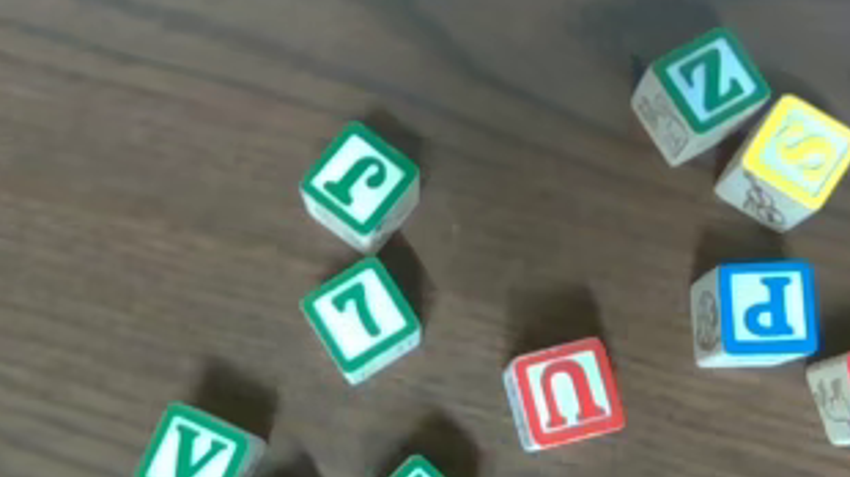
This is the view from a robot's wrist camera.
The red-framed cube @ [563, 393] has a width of 3.4 centimetres.
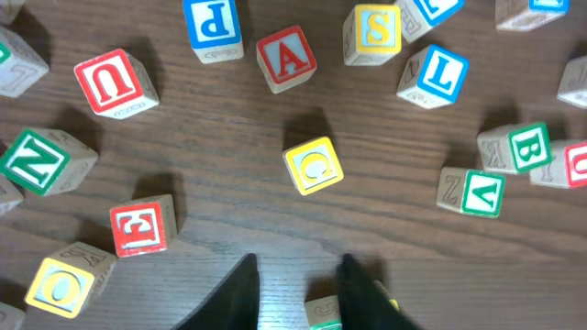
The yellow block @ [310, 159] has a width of 3.1 centimetres.
